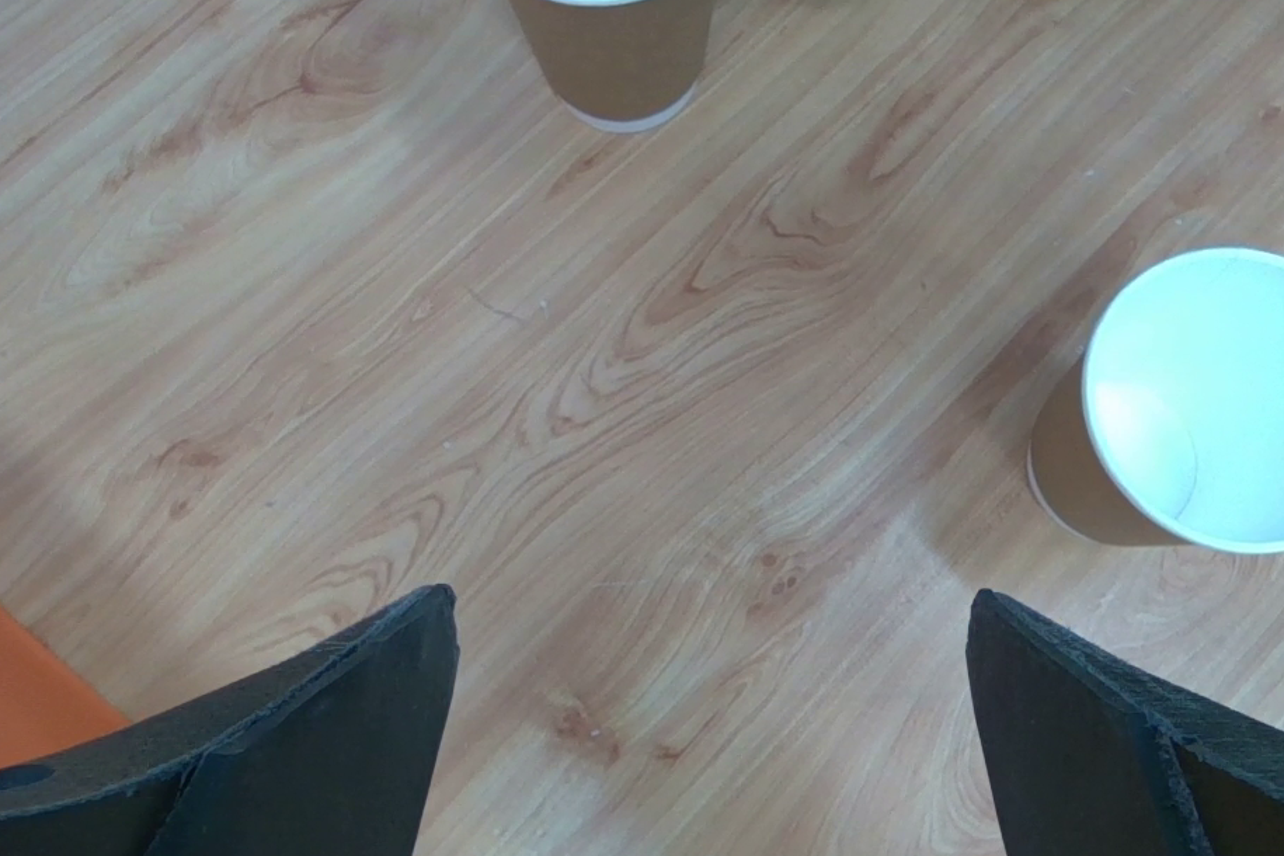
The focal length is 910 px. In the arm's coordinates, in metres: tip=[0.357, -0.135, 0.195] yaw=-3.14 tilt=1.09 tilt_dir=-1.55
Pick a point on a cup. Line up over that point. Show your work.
Cup: pixel (619, 41)
Spot straight below the gripper: (728, 666)
Gap right in the image: about -0.038 m
Gap up in the image: about 0.204 m
Image right, in the arm's axes = (cos(yaw), sin(yaw)) = (cos(-3.14), sin(-3.14)) = (-1.000, -0.002)
Image up, in the arm's axes = (-sin(yaw), cos(yaw)) = (0.002, -1.000)
Move = gap right * image right + gap up * image up = -0.038 * (-1.000, -0.002) + 0.204 * (0.002, -1.000) = (0.038, -0.204) m
Target = tip + move = (0.357, -0.135) + (0.038, -0.204) = (0.395, -0.339) m
Length of the move = sqrt(0.038^2 + (-0.204)^2) = 0.208 m
Lined up before the move (within 0.02 m)? 0.208 >= 0.02, so no
